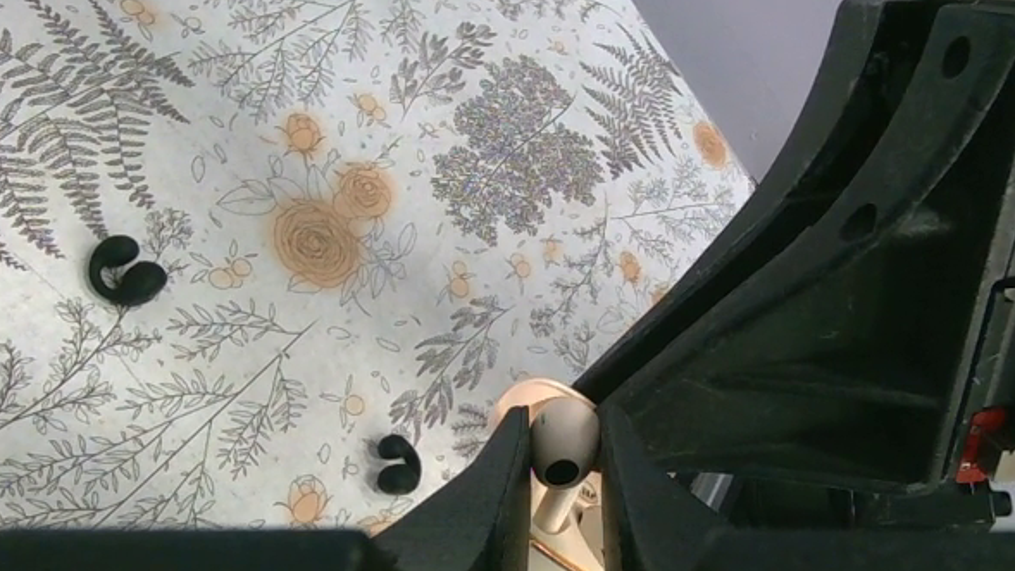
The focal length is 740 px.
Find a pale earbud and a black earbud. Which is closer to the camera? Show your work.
Pale earbud: pixel (564, 428), depth ≈ 14.1 cm
Black earbud: pixel (143, 280), depth ≈ 27.6 cm
Comparison: 14.1 < 27.6
Closer: pale earbud
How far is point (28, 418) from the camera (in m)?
0.25
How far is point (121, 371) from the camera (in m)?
0.27
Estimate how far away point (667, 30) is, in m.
0.64
